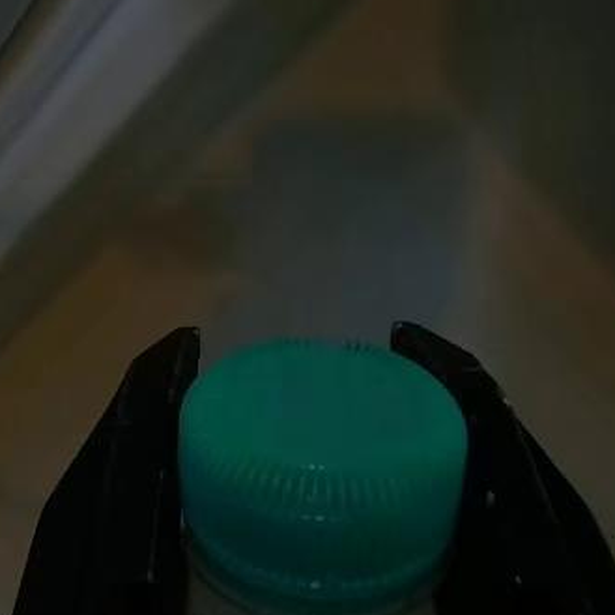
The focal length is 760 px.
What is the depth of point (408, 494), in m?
0.07
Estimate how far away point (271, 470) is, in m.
0.07
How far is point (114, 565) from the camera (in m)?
0.06
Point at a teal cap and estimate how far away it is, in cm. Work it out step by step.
Position in the image: (320, 451)
Endpoints: (180, 471), (459, 493)
Span in the image = √((459 − 180)² + (493 − 471)²) = 280 px
True span ≈ 2.5 cm
Distance = focal length × true span / span in the image = 760 × 2.5 / 280 = 6.8 cm
